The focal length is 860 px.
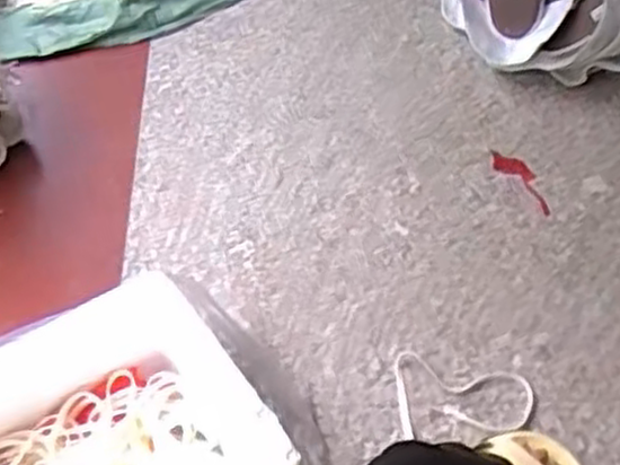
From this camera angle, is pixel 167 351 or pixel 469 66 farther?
pixel 469 66

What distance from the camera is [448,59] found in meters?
1.314

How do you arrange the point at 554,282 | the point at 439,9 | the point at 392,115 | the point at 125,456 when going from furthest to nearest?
1. the point at 439,9
2. the point at 392,115
3. the point at 554,282
4. the point at 125,456

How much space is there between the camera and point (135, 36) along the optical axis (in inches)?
53.27

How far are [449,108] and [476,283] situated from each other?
1.003 feet

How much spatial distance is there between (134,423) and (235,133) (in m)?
0.491

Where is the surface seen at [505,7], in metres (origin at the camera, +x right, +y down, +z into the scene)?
(0.299, -0.344, 1.302)

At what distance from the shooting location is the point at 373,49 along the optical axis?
52.73 inches

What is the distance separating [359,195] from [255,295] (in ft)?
0.688

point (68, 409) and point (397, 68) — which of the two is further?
point (397, 68)

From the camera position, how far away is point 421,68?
1316mm

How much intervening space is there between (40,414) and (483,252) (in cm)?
56.1

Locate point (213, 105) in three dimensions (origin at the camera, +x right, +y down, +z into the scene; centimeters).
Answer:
(-14.3, -18.8, 125.9)

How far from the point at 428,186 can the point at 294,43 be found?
0.350m

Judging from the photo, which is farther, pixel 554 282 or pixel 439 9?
pixel 439 9

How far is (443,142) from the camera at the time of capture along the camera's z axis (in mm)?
1206

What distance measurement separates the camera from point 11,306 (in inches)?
41.36

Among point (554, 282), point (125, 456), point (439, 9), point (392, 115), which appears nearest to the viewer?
point (125, 456)

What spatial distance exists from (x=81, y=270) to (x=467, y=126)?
570mm

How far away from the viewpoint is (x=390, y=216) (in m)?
1.129

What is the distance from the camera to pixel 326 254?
3.583ft

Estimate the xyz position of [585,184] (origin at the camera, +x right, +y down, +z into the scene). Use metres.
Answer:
(0.368, -0.065, 1.161)

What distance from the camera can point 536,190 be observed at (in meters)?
1.153
